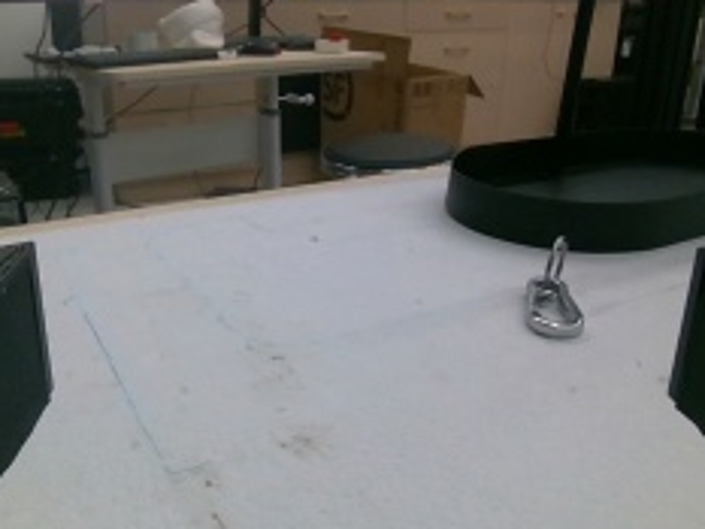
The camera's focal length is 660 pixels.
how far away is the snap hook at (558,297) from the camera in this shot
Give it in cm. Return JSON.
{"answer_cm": 31.8}
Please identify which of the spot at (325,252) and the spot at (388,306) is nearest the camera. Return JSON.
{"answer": "spot at (388,306)"}
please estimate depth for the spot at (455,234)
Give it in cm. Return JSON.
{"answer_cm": 41.4}
